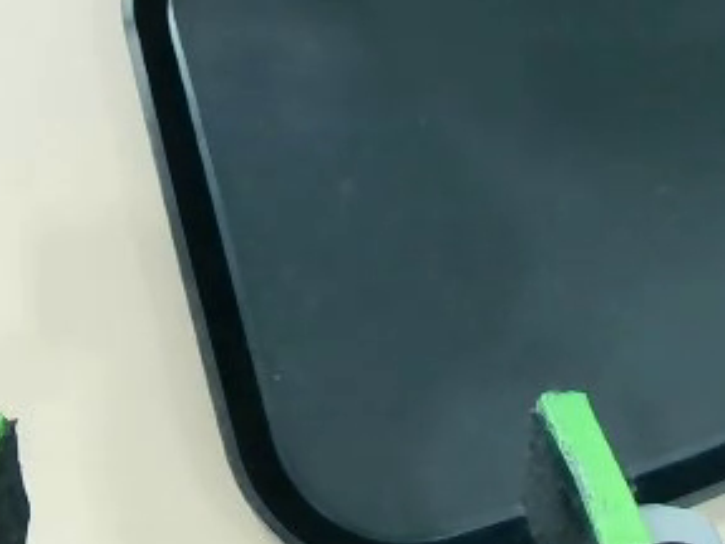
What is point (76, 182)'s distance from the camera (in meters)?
0.310

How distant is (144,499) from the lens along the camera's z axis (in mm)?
290

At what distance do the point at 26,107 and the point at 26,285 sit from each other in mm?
67

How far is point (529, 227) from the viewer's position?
300 millimetres

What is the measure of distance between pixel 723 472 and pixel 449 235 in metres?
0.119

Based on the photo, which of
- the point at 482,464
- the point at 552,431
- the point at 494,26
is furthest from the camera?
the point at 494,26

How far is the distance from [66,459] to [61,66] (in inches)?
5.61

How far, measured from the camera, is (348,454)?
0.945ft

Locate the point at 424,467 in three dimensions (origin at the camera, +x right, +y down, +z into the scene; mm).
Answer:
(20, 62, 287)

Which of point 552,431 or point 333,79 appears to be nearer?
point 552,431

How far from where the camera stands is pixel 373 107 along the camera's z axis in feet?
1.012

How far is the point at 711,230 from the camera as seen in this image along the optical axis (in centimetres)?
29.9

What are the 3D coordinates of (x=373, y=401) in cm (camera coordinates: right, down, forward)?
(0.4, 4.2, 29.1)

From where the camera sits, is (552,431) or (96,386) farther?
(96,386)

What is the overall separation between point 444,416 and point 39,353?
13.8 centimetres

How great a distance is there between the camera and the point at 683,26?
31.2cm

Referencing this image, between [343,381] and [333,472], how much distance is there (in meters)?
0.029

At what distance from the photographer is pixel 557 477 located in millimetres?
125

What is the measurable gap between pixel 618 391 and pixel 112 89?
0.205 metres

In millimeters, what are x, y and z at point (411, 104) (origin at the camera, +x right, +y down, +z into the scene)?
(17, -57, 308)

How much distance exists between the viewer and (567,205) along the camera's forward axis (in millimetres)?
301

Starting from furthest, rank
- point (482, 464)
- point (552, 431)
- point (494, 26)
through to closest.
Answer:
point (494, 26) → point (482, 464) → point (552, 431)

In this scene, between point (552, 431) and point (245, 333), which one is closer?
point (552, 431)
